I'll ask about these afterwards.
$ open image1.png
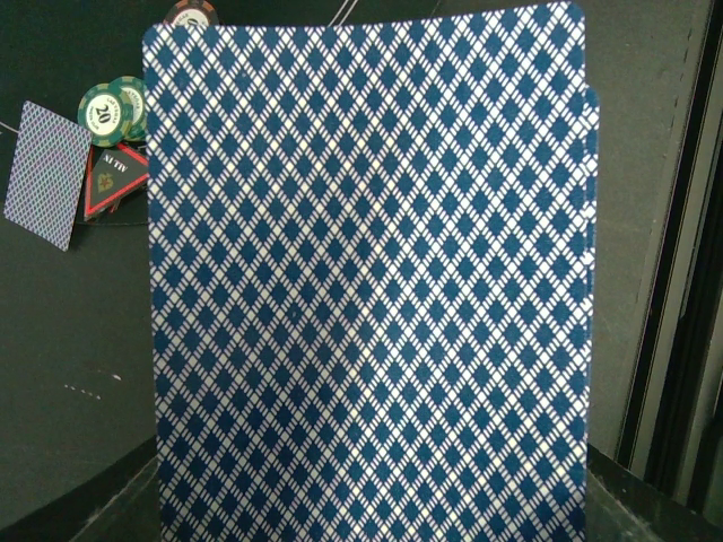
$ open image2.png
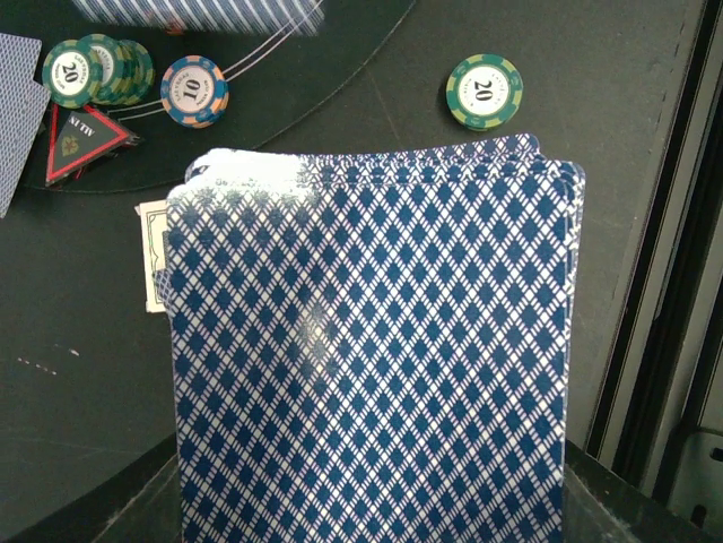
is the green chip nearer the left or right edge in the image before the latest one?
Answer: left
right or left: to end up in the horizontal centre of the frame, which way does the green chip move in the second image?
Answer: left
